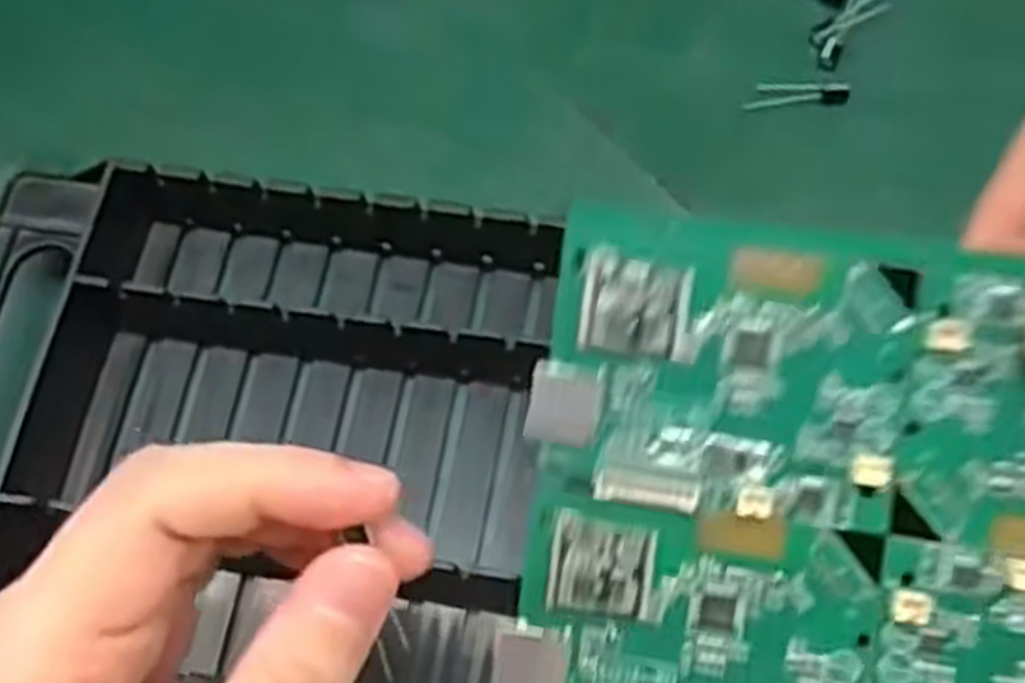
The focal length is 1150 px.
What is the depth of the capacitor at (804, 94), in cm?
36.0
